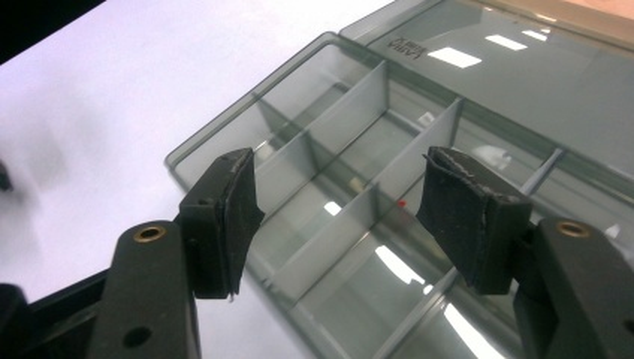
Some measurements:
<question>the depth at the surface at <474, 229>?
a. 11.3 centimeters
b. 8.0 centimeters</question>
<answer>b</answer>
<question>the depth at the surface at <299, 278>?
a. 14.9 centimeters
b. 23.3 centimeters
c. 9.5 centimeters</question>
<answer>a</answer>
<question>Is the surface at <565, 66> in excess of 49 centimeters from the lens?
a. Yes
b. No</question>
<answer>b</answer>
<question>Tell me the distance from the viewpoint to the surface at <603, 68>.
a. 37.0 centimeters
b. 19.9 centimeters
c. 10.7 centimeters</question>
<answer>b</answer>
